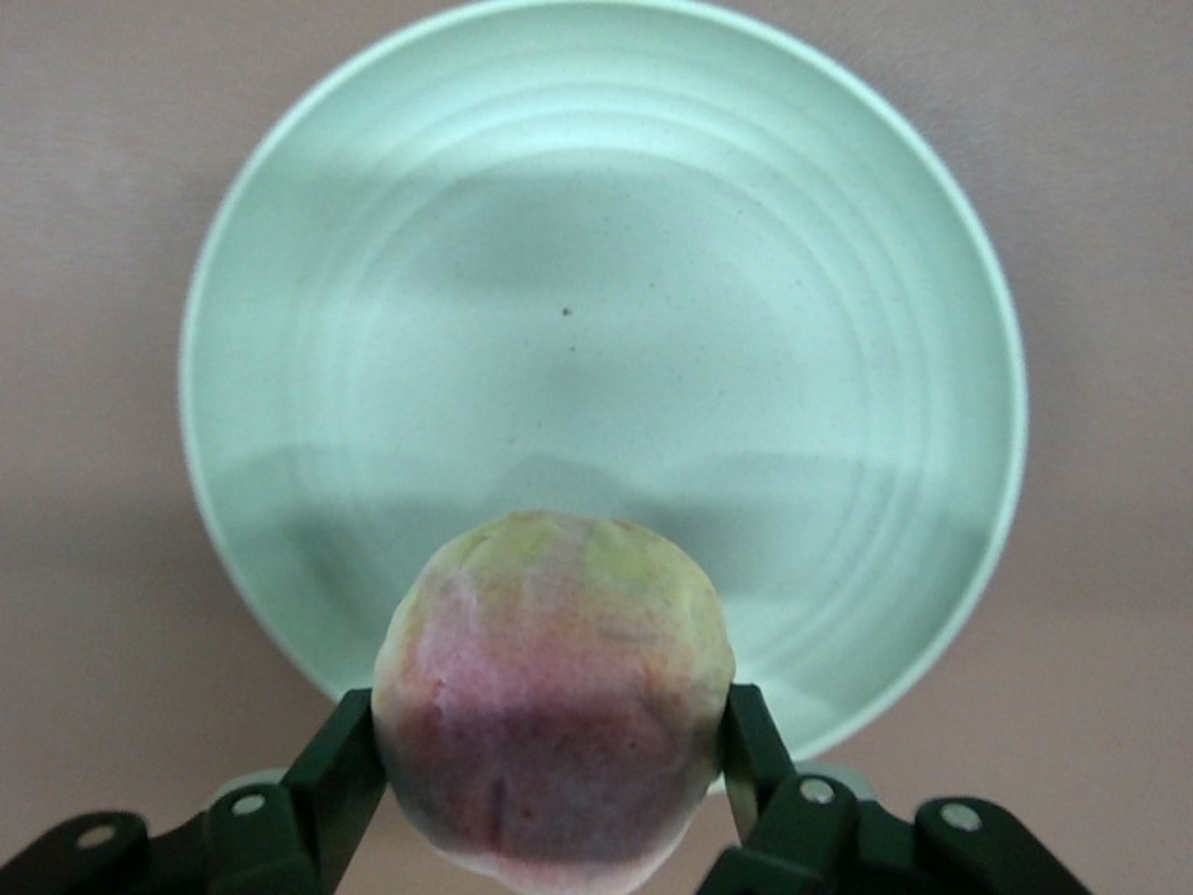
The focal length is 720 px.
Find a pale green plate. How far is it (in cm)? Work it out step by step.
Position in the image: (895, 280)
Edges: (186, 309), (1026, 413)
Span in the image = sqrt((1026 - 186)^2 + (413 - 309)^2) = 846 px
Real span ≈ 21.8 cm
Distance from the camera = focal length * real span / span in the image = 720 * 21.8 / 846 = 18.6 cm
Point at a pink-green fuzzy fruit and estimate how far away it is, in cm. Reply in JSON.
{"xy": [552, 700], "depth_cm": 12.7}
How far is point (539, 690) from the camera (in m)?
0.127
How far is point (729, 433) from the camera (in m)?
0.206
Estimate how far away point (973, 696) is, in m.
0.230
